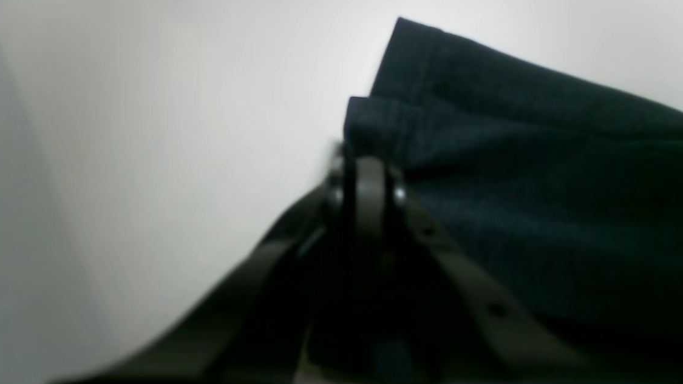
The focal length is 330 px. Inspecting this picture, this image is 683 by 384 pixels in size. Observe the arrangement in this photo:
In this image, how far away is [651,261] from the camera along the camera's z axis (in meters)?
0.132

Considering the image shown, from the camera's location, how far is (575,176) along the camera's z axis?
14.1cm

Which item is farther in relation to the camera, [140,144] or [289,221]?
[140,144]

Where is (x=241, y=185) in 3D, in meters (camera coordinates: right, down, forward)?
(-0.045, -0.003, 0.154)

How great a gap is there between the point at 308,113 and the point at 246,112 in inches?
1.15

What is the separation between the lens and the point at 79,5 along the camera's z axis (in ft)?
0.579

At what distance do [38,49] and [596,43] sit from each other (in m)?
0.281

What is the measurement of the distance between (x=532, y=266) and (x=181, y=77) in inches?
7.17

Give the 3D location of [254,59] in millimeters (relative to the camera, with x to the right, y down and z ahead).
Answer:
(-43, -65, 167)

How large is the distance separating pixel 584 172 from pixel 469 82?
0.066 meters

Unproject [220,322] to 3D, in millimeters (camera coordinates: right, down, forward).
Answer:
(-21, 23, 57)

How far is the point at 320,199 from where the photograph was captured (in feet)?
0.339

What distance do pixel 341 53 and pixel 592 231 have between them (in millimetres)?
143

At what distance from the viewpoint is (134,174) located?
0.510ft

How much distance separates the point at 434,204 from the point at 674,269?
0.105 meters

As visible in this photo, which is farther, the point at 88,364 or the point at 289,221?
the point at 88,364

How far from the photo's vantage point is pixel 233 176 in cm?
15.5

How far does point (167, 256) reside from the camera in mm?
148

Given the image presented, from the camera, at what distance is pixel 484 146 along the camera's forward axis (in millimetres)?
141

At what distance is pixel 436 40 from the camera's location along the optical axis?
16.1 cm
